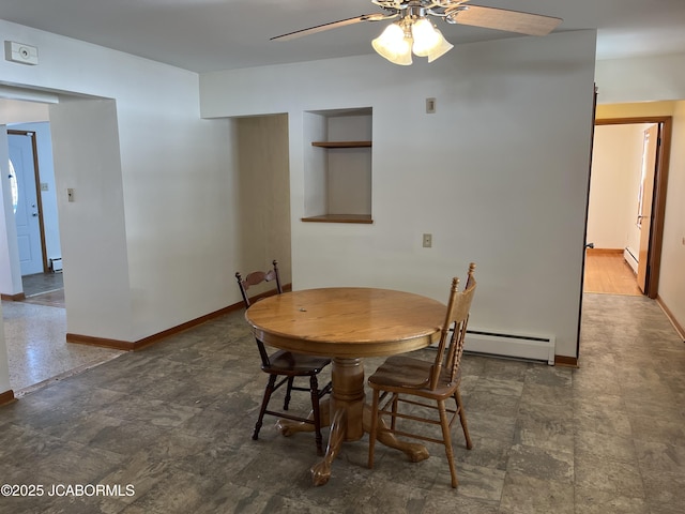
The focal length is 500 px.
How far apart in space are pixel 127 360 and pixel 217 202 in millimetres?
1789

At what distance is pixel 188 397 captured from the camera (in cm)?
325

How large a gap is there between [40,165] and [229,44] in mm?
5223

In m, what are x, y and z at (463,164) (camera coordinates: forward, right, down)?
(3.86, 0.93, -0.71)

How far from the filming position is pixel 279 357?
2.76m

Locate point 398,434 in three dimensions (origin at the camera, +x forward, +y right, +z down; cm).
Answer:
(238, 27, 84)

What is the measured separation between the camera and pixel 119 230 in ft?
13.3

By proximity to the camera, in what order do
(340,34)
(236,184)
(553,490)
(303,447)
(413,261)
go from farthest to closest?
(236,184) → (413,261) → (340,34) → (303,447) → (553,490)

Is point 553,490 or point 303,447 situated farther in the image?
point 303,447

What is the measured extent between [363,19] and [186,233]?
10.1ft

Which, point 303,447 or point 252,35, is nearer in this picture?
point 303,447

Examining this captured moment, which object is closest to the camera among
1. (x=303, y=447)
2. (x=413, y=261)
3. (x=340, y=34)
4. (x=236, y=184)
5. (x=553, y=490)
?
(x=553, y=490)

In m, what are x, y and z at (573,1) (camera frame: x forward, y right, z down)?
(2.80, 1.29, -1.43)

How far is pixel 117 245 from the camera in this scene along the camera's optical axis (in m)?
4.08

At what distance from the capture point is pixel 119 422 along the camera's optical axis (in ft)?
9.59

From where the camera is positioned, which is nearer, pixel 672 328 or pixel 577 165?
pixel 577 165

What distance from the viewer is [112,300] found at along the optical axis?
165 inches

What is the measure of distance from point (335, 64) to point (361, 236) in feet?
4.68

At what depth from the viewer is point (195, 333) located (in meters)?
4.64

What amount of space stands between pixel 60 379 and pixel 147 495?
5.71 feet

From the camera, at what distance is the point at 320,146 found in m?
4.45

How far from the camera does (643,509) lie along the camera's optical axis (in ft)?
6.96

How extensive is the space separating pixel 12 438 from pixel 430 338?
2334 mm
